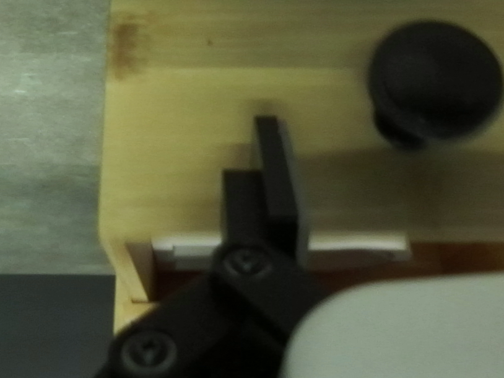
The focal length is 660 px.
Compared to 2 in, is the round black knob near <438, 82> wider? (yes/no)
No
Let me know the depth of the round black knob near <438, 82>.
About 6.3 in
